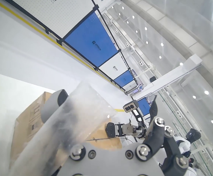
> For point (149, 21) and point (198, 100), whose distance to the camera is larger? Answer in JSON.
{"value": "point (149, 21)"}
> In this image, which is closer: point (14, 95) or point (167, 2)? Answer in JSON.
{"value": "point (14, 95)"}
> Find the distance between point (102, 92) and the camera. Give it in m. A rough figure will do. Answer in JSON.
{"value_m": 2.9}
> How far away from the viewer does point (85, 58) sit (m)? A rough figure will do. Answer in JSON.
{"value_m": 2.8}
> distance from point (167, 2) to point (102, 92) (m)? A rough figure will do. Answer in JSON.
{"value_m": 9.1}
